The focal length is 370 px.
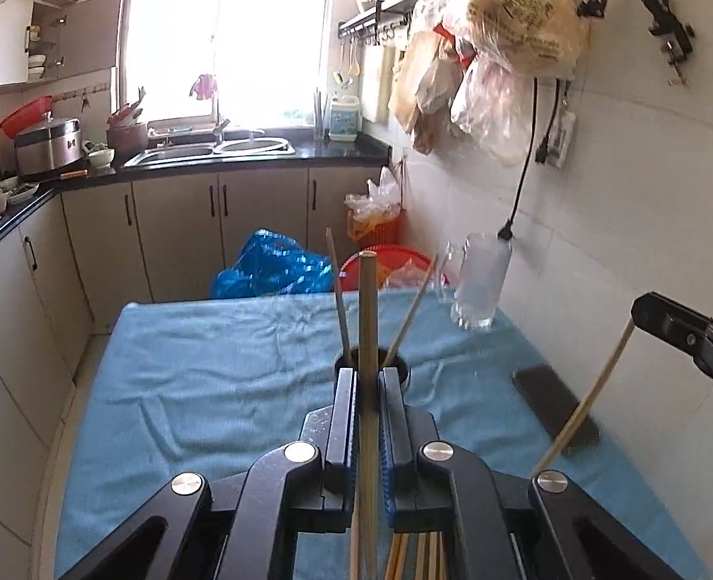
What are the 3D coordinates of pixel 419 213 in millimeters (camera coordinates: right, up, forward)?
(221, 267, 1258)

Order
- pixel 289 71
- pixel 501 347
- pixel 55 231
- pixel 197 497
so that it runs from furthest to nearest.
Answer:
pixel 289 71, pixel 55 231, pixel 501 347, pixel 197 497

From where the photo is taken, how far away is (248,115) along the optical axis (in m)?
1.776

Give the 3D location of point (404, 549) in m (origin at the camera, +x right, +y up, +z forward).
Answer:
(0.044, -0.250, 0.289)

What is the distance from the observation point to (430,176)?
3.812 feet

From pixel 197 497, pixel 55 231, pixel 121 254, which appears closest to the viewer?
pixel 197 497

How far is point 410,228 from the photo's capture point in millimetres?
1353

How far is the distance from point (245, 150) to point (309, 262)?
824 mm

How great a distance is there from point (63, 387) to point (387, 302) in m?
1.356

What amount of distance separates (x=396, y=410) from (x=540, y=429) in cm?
44.2

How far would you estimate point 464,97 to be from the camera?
680mm

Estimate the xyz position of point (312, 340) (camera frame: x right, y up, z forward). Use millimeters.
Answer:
(-68, -78, 565)

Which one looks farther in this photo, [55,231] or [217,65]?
[217,65]

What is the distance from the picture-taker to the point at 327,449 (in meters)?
0.081

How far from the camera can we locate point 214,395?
445 millimetres

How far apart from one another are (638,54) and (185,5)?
2.026 m

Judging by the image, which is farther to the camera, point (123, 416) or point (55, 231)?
point (55, 231)

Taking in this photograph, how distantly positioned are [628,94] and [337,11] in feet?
5.480

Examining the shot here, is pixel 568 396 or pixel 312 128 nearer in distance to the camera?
pixel 568 396

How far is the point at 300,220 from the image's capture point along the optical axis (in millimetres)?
1515

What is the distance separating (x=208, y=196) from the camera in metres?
1.354

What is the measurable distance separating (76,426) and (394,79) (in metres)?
1.875

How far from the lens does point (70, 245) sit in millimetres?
1247
